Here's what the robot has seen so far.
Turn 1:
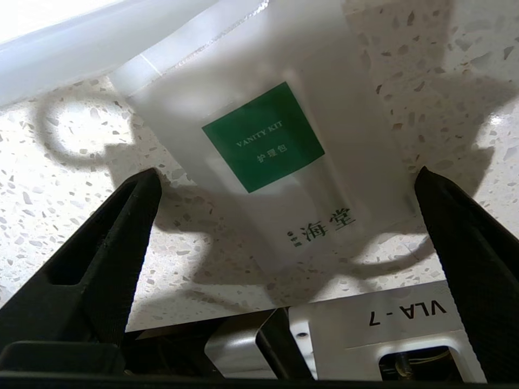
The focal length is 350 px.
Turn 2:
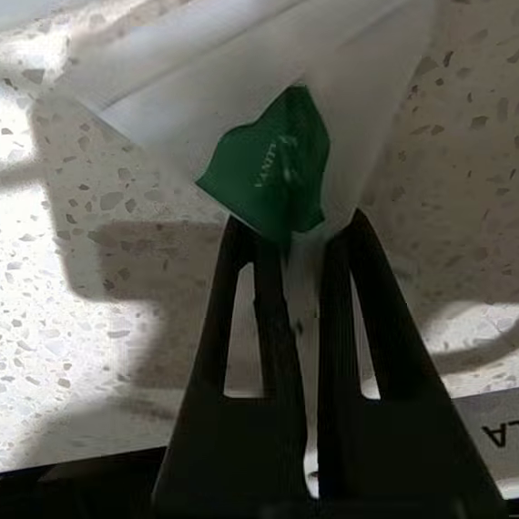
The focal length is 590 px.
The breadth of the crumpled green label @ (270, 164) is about 0.023 m.
